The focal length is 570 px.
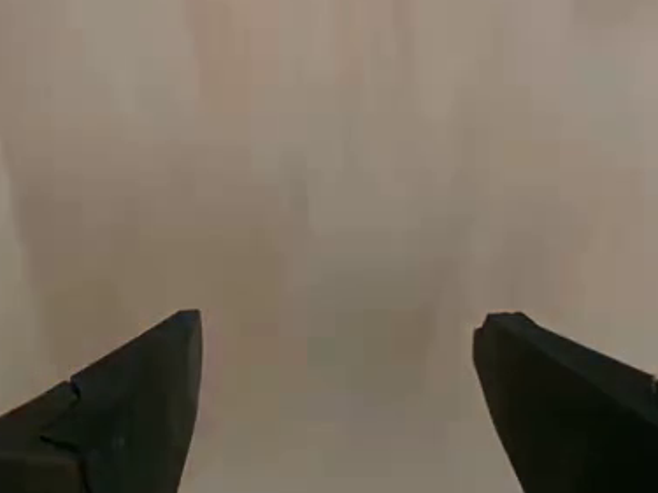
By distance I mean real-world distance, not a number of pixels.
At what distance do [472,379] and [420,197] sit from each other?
0.150 feet

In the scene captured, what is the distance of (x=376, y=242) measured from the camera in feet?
0.438

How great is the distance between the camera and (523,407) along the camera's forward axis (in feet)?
0.296

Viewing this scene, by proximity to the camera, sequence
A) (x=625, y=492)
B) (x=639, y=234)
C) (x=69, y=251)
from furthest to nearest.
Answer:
(x=639, y=234) → (x=69, y=251) → (x=625, y=492)

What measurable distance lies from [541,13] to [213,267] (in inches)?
3.94

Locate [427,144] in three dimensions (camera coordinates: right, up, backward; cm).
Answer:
(2.3, 2.4, -13.5)

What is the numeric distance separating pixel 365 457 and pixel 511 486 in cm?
3.8

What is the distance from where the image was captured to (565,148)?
0.143m

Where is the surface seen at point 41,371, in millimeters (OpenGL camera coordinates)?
(-63, -27, -118)

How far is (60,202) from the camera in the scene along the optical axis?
0.118 m

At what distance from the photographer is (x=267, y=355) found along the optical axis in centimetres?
12.9

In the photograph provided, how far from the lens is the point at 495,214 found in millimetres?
139

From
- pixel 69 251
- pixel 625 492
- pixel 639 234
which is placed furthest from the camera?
pixel 639 234

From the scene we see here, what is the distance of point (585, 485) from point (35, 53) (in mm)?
127

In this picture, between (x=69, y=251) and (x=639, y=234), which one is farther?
(x=639, y=234)

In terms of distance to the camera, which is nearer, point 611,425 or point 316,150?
point 611,425

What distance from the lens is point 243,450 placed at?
0.128 meters

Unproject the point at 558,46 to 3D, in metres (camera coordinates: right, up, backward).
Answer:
(0.056, 0.049, -0.141)

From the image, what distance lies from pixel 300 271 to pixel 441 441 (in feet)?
0.175

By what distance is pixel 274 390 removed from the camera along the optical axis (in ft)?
0.425

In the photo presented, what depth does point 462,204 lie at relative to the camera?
138 mm

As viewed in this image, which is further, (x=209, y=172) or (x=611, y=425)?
(x=209, y=172)
